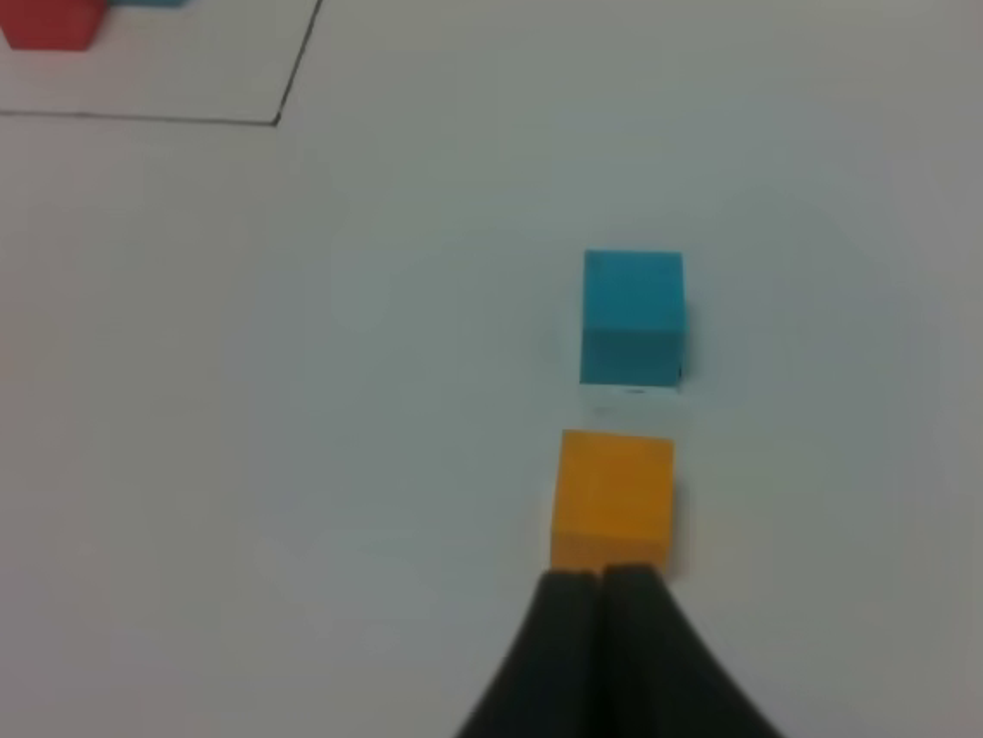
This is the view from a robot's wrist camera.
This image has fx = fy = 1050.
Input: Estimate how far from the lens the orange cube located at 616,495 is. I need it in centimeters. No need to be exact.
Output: Approximately 36 cm.
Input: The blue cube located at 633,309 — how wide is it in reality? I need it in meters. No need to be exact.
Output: Approximately 0.04 m.
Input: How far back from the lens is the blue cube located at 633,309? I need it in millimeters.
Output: Approximately 410 mm.
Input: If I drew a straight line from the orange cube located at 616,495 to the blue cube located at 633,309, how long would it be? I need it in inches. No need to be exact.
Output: Approximately 3 in.
